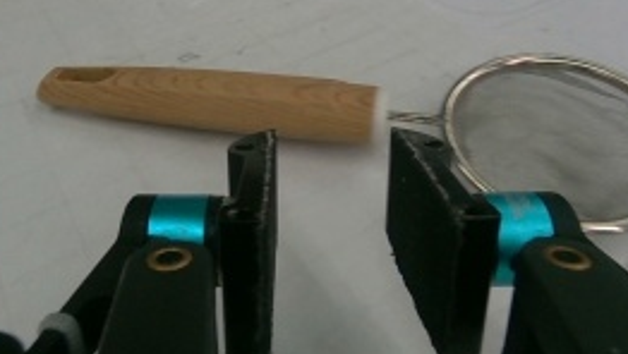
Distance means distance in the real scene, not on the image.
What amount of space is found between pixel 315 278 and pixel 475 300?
0.069 meters

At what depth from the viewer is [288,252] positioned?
147 millimetres

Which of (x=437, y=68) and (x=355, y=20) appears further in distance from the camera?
(x=355, y=20)

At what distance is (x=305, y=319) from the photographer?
13.4 cm

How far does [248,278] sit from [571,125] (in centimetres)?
14.9

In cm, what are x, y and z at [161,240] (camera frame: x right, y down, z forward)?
(-2.1, 0.9, 7.2)

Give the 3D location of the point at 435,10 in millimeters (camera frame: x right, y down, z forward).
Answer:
(53, -74, 232)

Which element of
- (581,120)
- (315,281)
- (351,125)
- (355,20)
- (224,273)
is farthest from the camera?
(355,20)

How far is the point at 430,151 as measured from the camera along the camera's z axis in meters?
0.092

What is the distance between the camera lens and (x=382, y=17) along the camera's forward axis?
0.746 ft

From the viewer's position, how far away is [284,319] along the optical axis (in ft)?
0.438

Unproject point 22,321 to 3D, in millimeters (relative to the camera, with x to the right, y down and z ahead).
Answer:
(-73, 36, 127)

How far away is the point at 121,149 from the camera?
0.172m

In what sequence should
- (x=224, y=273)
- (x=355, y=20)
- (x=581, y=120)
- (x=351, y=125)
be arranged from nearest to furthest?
(x=224, y=273) < (x=351, y=125) < (x=581, y=120) < (x=355, y=20)

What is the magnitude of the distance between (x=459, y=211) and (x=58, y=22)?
8.40 inches

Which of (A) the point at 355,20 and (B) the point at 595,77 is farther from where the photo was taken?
(A) the point at 355,20

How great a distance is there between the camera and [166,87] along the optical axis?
0.169 m

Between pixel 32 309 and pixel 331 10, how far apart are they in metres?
0.168

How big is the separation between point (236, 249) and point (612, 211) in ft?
0.426

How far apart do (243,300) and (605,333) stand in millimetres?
45

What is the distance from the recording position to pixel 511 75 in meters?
0.201

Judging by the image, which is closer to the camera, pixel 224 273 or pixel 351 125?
pixel 224 273

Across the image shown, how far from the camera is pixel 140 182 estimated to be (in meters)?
0.162
